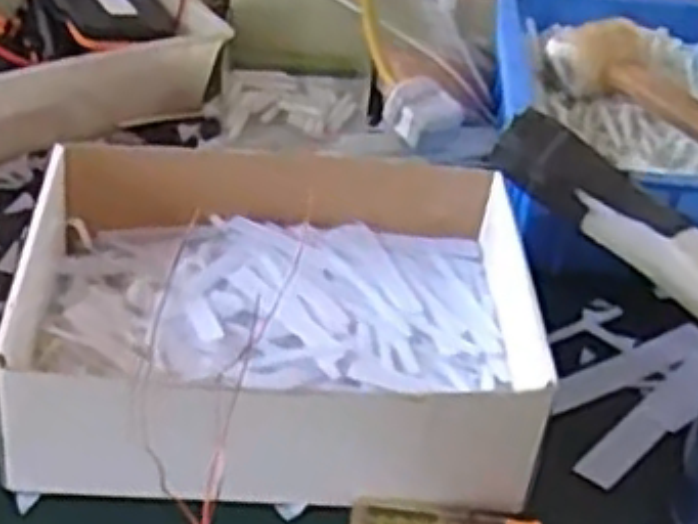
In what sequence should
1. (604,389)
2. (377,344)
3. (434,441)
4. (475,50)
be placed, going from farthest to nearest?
(475,50), (604,389), (377,344), (434,441)

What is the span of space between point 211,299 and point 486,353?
0.137m

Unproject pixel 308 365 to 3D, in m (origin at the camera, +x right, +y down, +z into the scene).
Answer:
(-0.019, 0.048, 0.566)

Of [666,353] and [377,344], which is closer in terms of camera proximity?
[377,344]

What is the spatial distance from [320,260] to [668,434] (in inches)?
7.80

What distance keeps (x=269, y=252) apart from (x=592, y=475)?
7.80 inches

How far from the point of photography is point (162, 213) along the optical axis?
2.186 feet

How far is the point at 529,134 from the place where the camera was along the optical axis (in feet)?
2.031

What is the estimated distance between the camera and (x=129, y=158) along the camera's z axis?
642 millimetres

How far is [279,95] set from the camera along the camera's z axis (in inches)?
32.23

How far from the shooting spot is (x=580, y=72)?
2.417 feet

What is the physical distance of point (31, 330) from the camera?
56.4 centimetres

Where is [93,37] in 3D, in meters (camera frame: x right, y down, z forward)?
(-0.167, -0.147, 0.771)

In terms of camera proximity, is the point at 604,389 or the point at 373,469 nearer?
the point at 373,469

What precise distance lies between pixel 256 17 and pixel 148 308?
0.339 metres

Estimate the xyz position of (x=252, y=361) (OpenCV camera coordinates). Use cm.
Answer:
(-4.5, 4.6, 56.5)

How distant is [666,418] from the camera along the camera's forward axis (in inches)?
24.67

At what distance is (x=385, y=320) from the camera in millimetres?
600

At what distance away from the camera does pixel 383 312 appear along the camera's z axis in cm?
60.5

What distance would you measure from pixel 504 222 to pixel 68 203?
0.237 metres

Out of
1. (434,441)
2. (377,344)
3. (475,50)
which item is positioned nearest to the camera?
(434,441)

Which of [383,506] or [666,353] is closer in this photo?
[383,506]

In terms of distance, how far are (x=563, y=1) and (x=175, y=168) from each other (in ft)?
1.039
